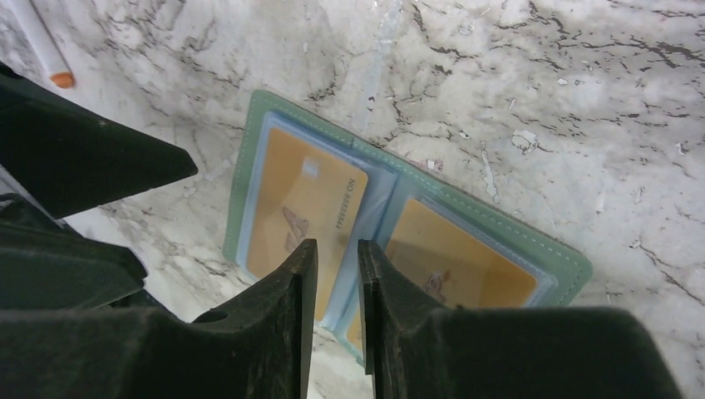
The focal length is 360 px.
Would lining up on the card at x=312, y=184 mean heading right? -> nope
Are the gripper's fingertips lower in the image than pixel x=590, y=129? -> Yep.
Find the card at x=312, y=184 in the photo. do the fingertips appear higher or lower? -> The fingertips are lower in the photo.
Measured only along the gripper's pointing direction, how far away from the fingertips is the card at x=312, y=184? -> Around 30 mm forward.
